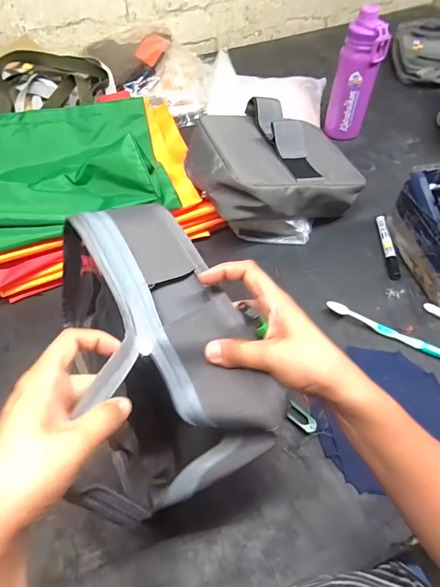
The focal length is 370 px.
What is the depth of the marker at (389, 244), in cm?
61.2
